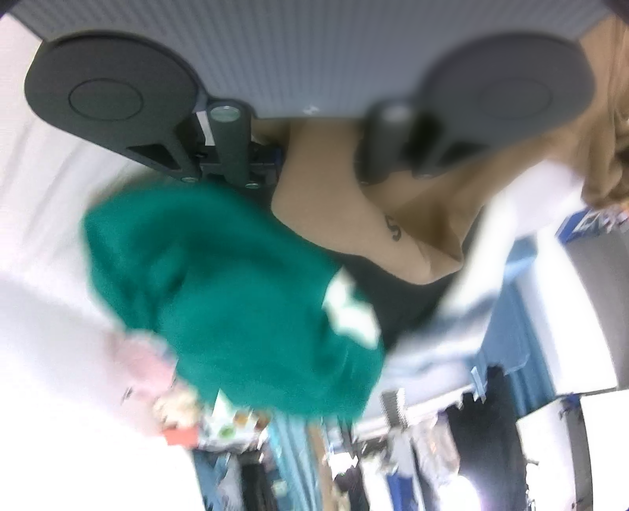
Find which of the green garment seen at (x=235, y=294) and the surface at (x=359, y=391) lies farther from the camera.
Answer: surface at (x=359, y=391)
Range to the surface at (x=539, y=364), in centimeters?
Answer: 146.1
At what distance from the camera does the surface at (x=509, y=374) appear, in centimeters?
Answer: 154.8
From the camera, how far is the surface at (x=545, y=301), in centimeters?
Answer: 131.4
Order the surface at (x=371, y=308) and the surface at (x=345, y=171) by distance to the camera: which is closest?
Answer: surface at (x=345, y=171)
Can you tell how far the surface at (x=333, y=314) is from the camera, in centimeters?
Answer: 24.4
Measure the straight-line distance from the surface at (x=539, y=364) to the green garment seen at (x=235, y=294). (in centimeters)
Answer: 217.9
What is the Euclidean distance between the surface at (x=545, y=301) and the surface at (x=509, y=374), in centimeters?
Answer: 58.3
